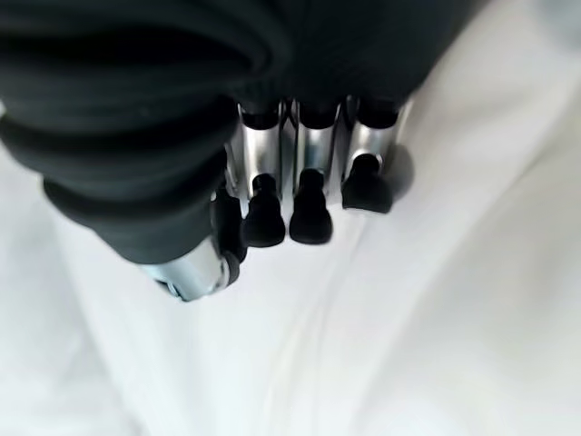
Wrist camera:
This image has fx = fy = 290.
Q: How much further away from here is the spot at pixel (571, 331) than the spot at pixel (152, 222)? No need to be exact.
A: 6 centimeters behind.
Q: distance from camera to the spot at pixel (246, 128)? No need to be exact.
A: I'd say 10 centimeters.
Q: Depth reading at the spot at pixel (121, 213)? No need to be exact.
A: 7 centimeters or so.
Q: Can you tell how far the spot at pixel (472, 67) is from the camera? No need to be exact.
A: 12 centimeters from the camera.
Q: checking depth order, the spot at pixel (260, 72) or the spot at pixel (338, 302) nearer the camera?
A: The spot at pixel (260, 72) is nearer the lens.
Q: What's the straight distance from the spot at pixel (121, 213) over to the spot at pixel (260, 72)? No need to be exact.
A: Roughly 5 centimeters in a straight line.
Q: Distance between the spot at pixel (338, 302) and the spot at pixel (246, 128) please
No need to be exact.
A: Roughly 12 centimeters.
